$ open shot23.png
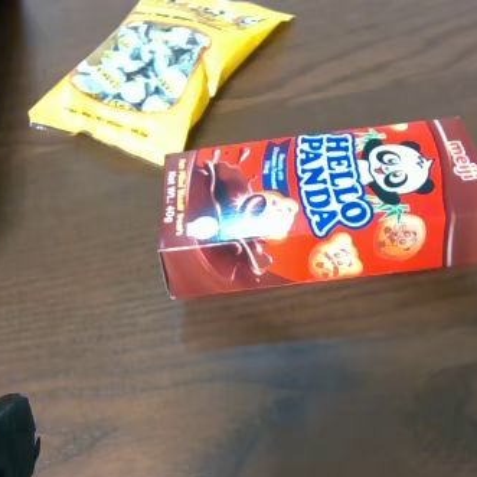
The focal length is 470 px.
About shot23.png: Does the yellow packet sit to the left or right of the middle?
Left.
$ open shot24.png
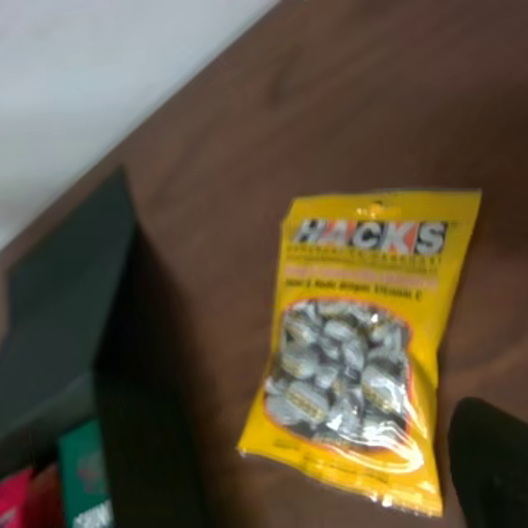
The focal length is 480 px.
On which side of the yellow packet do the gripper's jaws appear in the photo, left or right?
Left.
